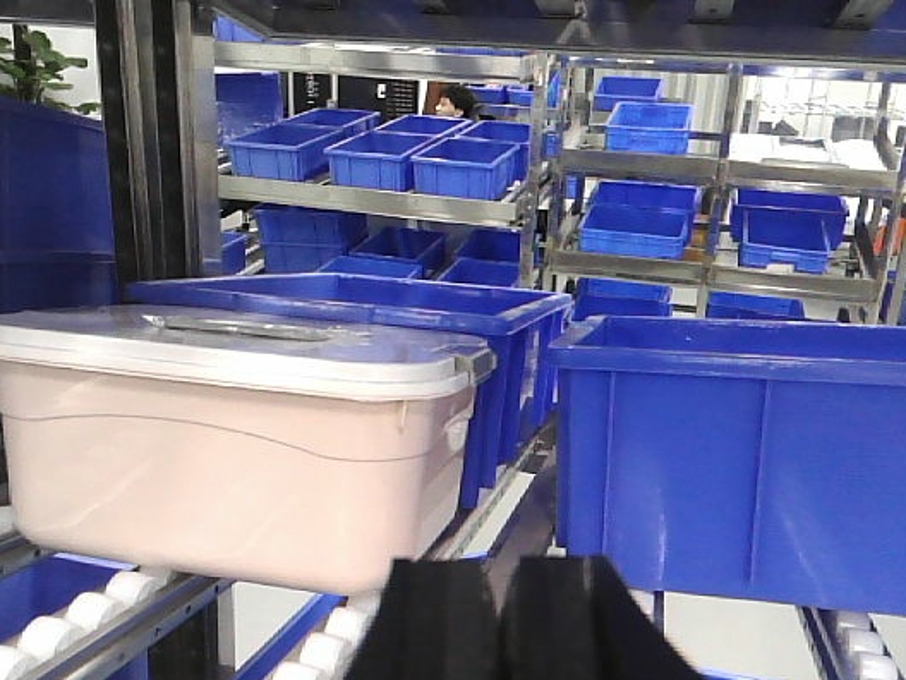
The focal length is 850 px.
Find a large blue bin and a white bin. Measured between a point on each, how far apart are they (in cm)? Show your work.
Large blue bin: pixel (802, 464), depth ~ 55.6 cm
White bin: pixel (217, 457), depth ~ 51.2 cm
Offset in the image plane ~ 36.7 cm
Depth offset = 55.6 - 51.2 = 4.4 cm
Total distance = sqrt(offset in the image plane**2 + depth offset**2) = sqrt(36.7**2 + 4.4**2) = 37.0 cm
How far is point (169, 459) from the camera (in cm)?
51.9
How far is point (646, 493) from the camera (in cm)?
58.3
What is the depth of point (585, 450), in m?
0.586
